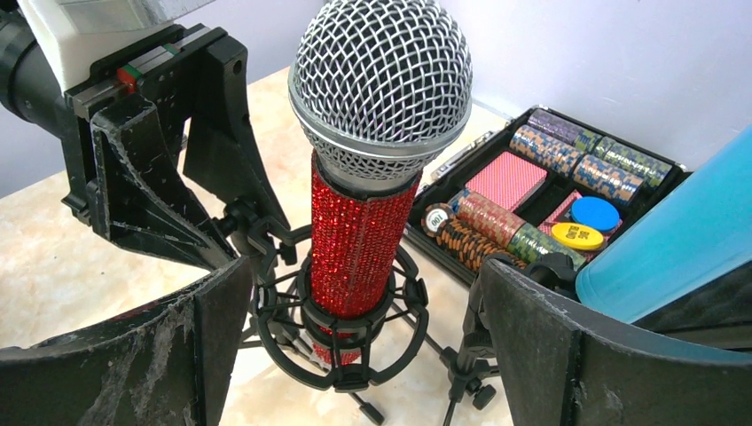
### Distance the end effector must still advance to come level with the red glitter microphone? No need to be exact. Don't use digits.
one centimetre

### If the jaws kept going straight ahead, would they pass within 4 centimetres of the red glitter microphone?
no

